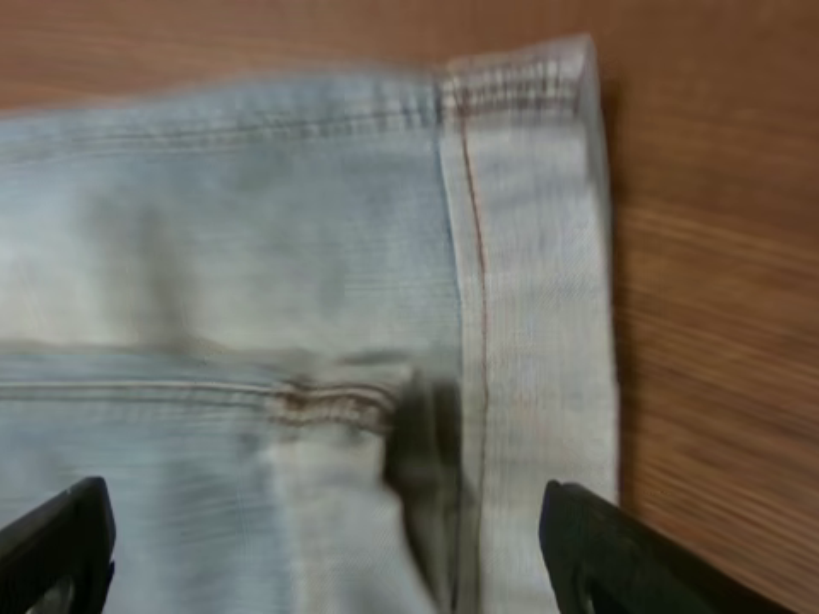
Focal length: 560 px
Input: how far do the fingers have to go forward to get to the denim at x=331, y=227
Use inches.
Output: Around 3.4 inches forward.
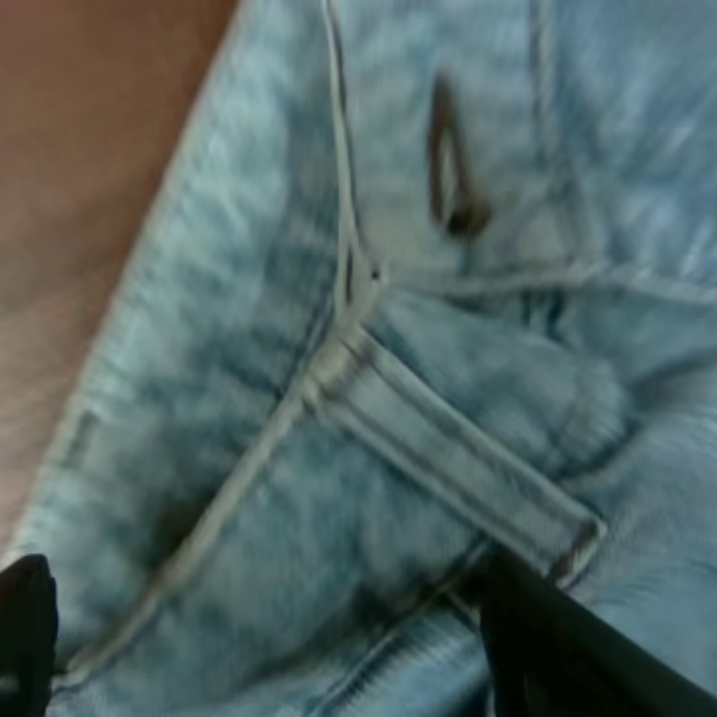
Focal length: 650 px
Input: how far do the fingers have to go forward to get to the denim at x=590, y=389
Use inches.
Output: Around 2.4 inches forward.
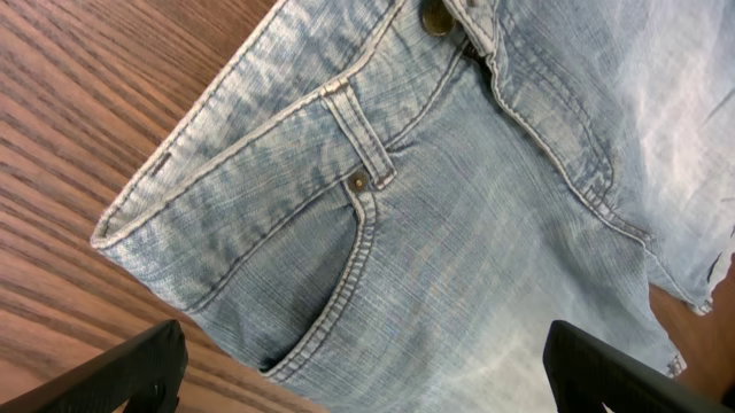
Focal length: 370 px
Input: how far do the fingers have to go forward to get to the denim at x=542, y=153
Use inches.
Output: Around 5.8 inches forward.
